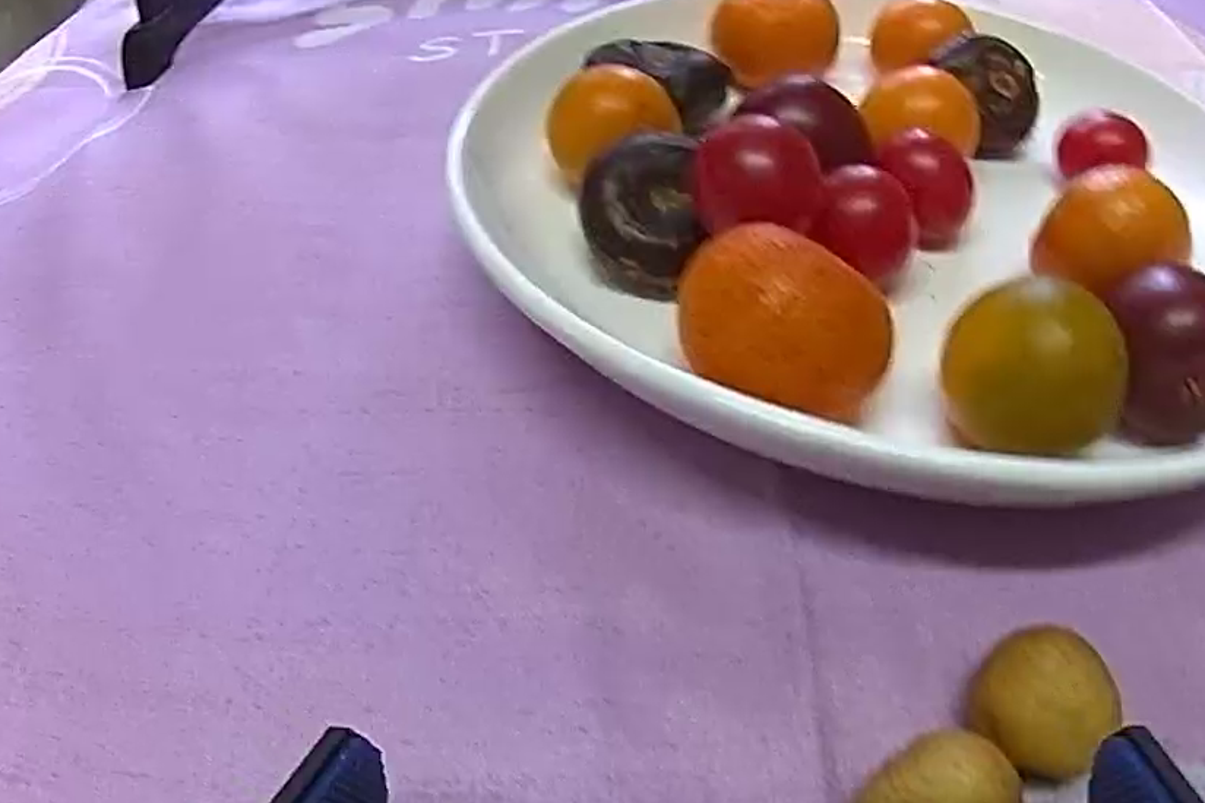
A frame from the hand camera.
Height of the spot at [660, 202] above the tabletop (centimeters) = 2.6
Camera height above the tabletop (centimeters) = 14.7
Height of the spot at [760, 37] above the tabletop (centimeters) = 2.5
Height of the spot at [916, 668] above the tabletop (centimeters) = 0.0
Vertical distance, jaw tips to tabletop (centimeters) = 2.3
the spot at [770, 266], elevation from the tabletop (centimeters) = 4.2
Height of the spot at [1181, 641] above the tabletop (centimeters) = 0.0
